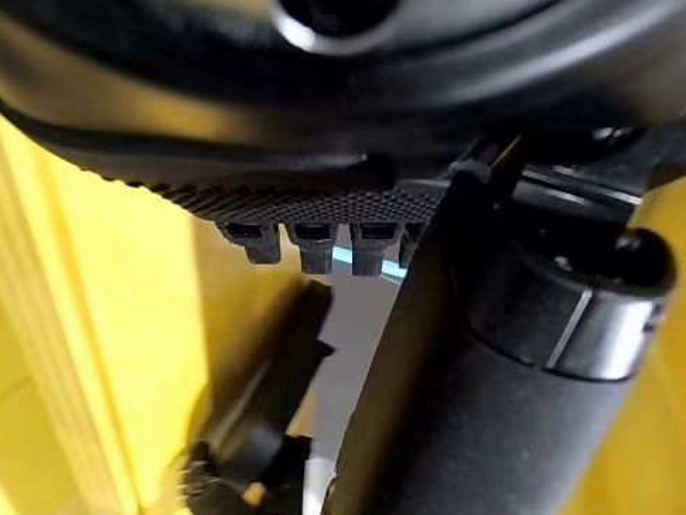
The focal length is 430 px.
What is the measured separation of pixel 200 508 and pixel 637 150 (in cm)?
40.4

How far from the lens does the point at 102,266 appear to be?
26.2cm

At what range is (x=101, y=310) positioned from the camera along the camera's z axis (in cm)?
27.0

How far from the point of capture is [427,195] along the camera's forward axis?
0.09m

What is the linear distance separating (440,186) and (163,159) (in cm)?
4.6

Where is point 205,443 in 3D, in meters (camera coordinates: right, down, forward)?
(-0.134, 0.182, 0.405)

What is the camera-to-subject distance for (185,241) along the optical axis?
1.067ft

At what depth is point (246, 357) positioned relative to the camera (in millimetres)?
451

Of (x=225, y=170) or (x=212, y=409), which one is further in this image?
(x=212, y=409)

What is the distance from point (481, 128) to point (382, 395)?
1.73 inches

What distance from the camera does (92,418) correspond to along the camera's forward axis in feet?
0.98

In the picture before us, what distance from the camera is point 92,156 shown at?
68mm

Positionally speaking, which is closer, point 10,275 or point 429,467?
point 429,467

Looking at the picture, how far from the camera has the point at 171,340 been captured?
0.34 m

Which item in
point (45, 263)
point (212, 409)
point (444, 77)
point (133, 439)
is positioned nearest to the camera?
point (444, 77)

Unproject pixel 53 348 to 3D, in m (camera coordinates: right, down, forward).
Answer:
(-0.184, 0.059, 0.274)

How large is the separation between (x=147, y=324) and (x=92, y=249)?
7.8cm

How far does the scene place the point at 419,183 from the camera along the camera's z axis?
0.258ft

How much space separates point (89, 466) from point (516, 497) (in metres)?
0.38

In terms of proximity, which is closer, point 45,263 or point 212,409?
point 45,263

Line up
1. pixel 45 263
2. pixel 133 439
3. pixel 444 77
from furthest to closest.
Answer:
pixel 133 439 > pixel 45 263 > pixel 444 77

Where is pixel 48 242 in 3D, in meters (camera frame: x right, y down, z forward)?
(-0.156, -0.007, 0.234)

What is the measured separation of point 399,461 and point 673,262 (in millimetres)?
48
